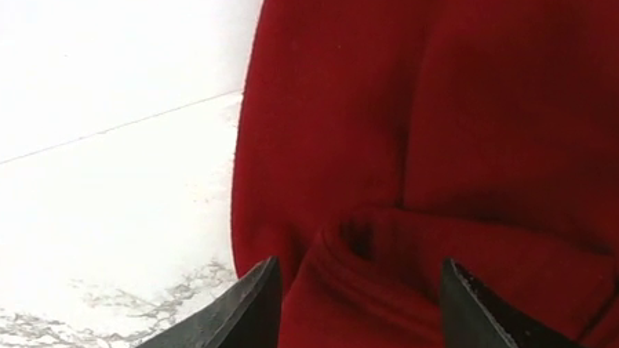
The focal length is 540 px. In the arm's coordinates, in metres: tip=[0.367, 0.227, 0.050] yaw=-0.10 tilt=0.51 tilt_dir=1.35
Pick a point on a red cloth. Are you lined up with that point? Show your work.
Red cloth: pixel (531, 75)
Going straight down, the gripper lands at: (357, 267)
Offset right in the picture ~ 0.047 m
Offset up in the picture ~ 0.052 m
Picture right, in the arm's axes = (cos(yaw), sin(yaw)) = (cos(-0.10), sin(-0.10)) = (0.995, -0.100)
Picture up, in the arm's axes = (-sin(yaw), cos(yaw)) = (0.100, 0.995)
Move = offset right * picture right + offset up * picture up = 0.047 * (0.995, -0.100) + 0.052 * (0.100, 0.995) = (0.052, 0.047) m
Target = tip + move = (0.367, 0.227) + (0.052, 0.047) = (0.419, 0.274) m
Length of the move = sqrt(0.052**2 + 0.047**2) = 0.070 m
Lined up (within 0.02 m)? 0.070 >= 0.02, so no
